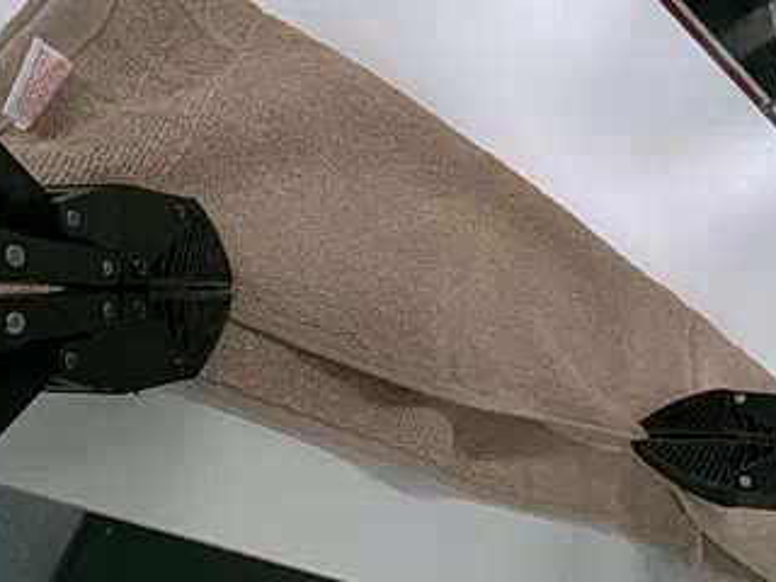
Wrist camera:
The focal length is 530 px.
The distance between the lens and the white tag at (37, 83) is 18 cm.
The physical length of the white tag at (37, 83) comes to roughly 3 cm.
